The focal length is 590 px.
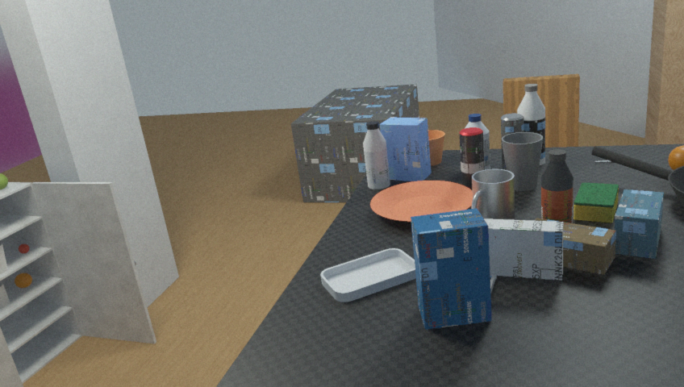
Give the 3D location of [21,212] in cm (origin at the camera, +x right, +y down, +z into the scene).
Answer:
(-129.7, 7.7, 240.1)

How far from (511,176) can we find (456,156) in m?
0.453

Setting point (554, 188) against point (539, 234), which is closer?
point (539, 234)

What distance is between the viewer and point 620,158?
127.6 centimetres

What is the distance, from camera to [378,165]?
4.671 ft

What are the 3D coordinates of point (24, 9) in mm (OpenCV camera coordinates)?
(-1122, -652, 2099)

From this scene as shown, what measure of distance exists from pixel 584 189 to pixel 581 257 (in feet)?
0.860

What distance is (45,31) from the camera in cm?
217.0

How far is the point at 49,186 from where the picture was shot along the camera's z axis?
2293 mm

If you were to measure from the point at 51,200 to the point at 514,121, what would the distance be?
5.931ft

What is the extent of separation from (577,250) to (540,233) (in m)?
0.082

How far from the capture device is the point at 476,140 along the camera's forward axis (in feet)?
4.360

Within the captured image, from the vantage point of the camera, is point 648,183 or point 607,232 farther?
point 648,183

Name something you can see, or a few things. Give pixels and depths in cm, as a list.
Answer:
- sponge (596, 202): 113.3 cm
- mug (494, 194): 112.7 cm
- cup (523, 158): 128.9 cm
- bottle (376, 157): 141.6 cm

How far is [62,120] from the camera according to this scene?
2246 millimetres

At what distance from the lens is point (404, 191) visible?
1376mm

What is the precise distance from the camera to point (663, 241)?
1.043 m

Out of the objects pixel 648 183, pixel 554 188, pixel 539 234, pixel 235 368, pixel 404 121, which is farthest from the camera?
pixel 404 121
